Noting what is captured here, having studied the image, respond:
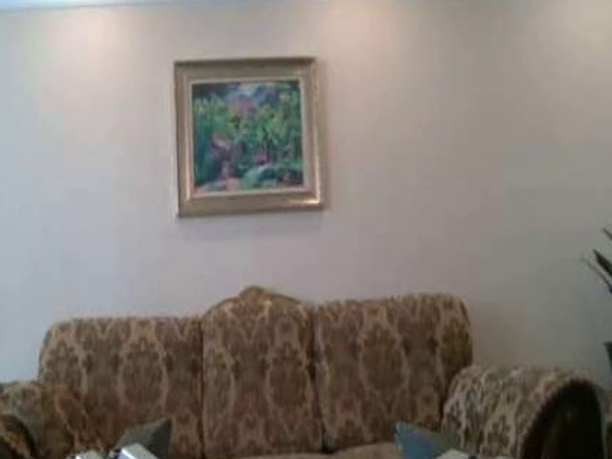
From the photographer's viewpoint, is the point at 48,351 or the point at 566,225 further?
the point at 566,225

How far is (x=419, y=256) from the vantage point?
2710 millimetres

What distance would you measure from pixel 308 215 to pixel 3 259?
1671mm

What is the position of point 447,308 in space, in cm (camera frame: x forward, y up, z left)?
(236.5, -29.3, -67.9)

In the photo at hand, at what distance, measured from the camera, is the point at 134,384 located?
2.028 metres

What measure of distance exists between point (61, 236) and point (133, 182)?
0.447 metres

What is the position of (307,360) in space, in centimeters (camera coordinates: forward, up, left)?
(220.6, -46.4, -0.2)

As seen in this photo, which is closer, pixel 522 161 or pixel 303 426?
pixel 303 426

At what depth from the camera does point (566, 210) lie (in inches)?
113.24

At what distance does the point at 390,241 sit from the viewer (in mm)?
2702

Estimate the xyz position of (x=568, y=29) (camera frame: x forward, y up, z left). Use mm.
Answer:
(3066, 887, -1548)

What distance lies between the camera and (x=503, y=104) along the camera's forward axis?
2927 millimetres

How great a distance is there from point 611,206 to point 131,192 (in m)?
2.734

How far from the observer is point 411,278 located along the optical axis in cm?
268.3

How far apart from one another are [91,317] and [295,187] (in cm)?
120.4

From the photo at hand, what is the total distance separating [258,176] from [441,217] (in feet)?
3.440

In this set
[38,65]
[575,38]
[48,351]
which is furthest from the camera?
[575,38]

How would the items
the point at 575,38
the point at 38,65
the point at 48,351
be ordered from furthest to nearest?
1. the point at 575,38
2. the point at 38,65
3. the point at 48,351

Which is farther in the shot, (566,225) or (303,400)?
(566,225)

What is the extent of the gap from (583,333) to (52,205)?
299.4cm

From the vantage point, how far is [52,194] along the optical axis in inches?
96.43

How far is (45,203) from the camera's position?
7.990 ft

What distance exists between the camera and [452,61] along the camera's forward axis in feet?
9.600
